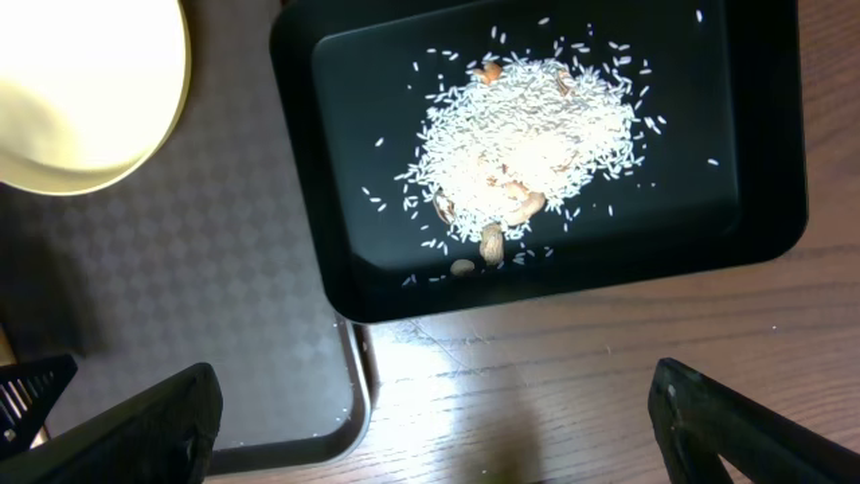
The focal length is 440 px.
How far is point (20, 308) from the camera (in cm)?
32.1
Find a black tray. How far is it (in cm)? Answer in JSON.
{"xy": [706, 217], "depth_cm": 27.3}
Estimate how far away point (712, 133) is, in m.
0.264
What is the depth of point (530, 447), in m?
0.311
